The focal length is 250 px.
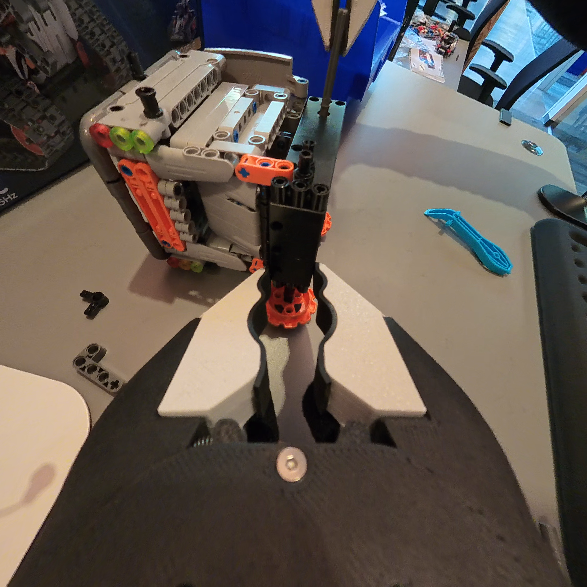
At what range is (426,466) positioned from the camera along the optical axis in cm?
5.2

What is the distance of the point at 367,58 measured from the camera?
25.4cm

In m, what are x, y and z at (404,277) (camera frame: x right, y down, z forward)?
(0.099, -0.015, 0.221)

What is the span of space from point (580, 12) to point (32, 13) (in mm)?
385

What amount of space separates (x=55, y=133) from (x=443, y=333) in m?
0.328

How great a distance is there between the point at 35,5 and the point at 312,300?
0.232 meters

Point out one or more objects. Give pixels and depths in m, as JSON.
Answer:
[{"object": "orange gear", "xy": [291, 310], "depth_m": 0.164}, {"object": "thin grey axle", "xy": [331, 79], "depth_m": 0.130}]

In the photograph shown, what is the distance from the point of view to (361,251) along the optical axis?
0.739 ft

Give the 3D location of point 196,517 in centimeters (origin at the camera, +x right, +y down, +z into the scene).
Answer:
(-1.7, 3.9, 4.2)

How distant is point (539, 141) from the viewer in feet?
1.319

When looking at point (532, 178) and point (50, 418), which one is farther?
point (532, 178)

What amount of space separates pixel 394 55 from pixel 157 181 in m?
1.703

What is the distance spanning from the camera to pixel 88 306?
0.502 feet

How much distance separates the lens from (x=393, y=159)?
30.0 cm

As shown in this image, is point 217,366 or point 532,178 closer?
point 217,366

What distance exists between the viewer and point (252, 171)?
0.101 m

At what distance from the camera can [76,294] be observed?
160 millimetres

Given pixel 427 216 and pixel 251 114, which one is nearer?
pixel 251 114
